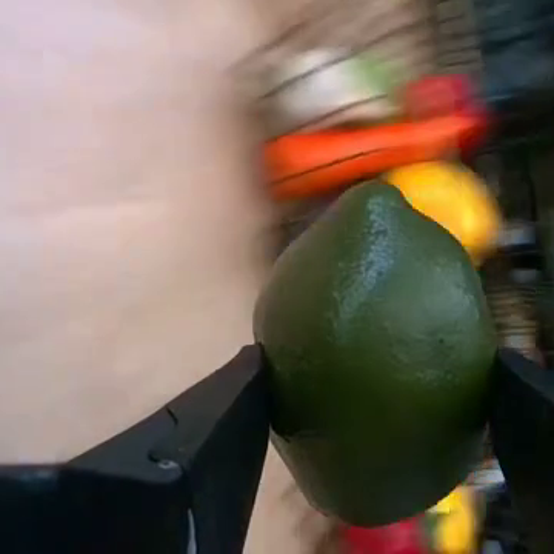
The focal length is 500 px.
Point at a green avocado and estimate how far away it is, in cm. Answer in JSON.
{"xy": [377, 347], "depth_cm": 8.5}
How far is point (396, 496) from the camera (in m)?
0.09
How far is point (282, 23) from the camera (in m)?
0.30
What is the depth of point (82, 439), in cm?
19.3
